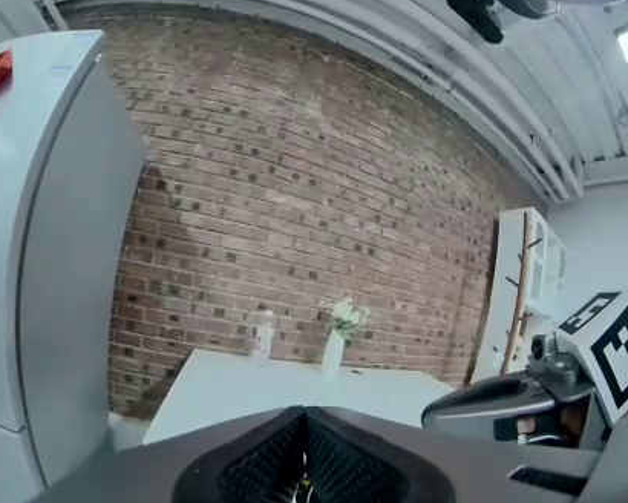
Distance of point 158,195 from the lens in centimeters? Roughly is fine.
Answer: 83 centimetres
Distance of point 414,120 from the lens in centimeters? Roughly is fine.
Answer: 132 centimetres
Distance of point 333,121 from the lens in centimeters? Roughly is fine.
Answer: 112 centimetres
Distance of point 402,282 from the lens in centimeters? Roughly is fine.
Answer: 118 centimetres
